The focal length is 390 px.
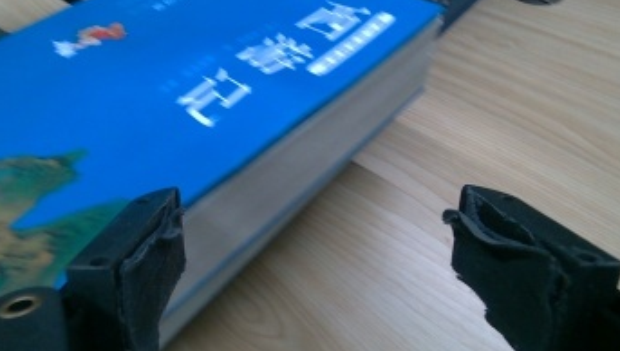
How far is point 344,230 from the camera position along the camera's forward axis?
238mm

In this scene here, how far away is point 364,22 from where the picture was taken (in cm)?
18.7

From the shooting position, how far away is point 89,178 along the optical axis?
132 millimetres

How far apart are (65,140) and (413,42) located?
15.3 cm

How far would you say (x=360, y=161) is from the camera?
10.61 inches

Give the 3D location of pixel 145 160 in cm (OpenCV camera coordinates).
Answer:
(-5.7, -0.5, 13.2)

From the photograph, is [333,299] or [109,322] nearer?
[109,322]

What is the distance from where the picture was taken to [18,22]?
0.39m

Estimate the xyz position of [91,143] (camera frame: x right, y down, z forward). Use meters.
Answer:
(-0.083, -0.012, 0.143)

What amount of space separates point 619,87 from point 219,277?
323mm

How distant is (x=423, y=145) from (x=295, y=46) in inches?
5.38

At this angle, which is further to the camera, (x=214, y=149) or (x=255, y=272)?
(x=255, y=272)

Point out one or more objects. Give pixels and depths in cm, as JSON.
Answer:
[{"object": "blue-covered book", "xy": [127, 82], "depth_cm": 16.5}]

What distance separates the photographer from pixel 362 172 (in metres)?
0.26

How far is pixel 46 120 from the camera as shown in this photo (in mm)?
153

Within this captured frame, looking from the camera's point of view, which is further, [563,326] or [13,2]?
[13,2]

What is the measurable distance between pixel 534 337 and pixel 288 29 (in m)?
0.16

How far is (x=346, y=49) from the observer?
0.17m
